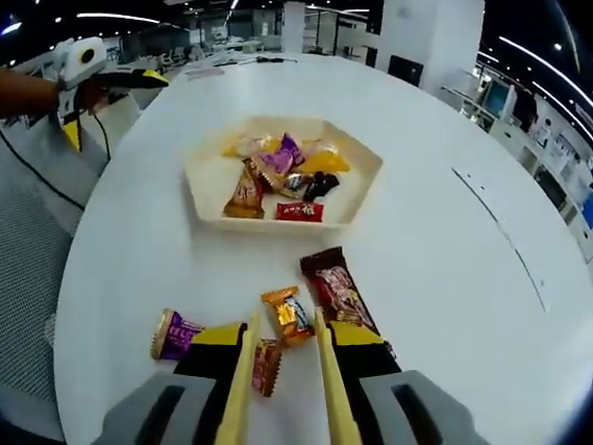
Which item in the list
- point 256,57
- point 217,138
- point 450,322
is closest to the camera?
point 450,322

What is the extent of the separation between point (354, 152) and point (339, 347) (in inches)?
8.95

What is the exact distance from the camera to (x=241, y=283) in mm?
160

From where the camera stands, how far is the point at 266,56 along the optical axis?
104.8 centimetres

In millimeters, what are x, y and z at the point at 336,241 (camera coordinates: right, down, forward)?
(35, 17, 193)

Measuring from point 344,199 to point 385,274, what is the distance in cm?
8.6

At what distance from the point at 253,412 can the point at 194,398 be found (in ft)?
0.28

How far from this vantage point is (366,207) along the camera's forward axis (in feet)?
0.74

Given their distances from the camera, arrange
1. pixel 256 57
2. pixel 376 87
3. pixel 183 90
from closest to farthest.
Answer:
pixel 183 90 < pixel 376 87 < pixel 256 57

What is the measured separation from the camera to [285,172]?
210mm

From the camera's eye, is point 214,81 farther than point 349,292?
Yes

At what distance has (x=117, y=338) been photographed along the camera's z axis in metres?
0.11

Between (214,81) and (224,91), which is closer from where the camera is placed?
(224,91)

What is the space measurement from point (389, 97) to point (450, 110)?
0.36m

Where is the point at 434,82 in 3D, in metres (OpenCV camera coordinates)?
(1.699, -1.724, 1.904)

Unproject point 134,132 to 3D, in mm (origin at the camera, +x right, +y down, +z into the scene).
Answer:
(-336, -192, 342)

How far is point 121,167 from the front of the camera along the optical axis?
26.0 centimetres

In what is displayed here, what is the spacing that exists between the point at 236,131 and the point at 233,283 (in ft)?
0.67

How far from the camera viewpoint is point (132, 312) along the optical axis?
13.1 cm

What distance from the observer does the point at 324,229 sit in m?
0.17

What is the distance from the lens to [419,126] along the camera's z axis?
1.402 ft

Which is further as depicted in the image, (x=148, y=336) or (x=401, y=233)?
(x=401, y=233)

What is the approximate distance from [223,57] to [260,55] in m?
0.30
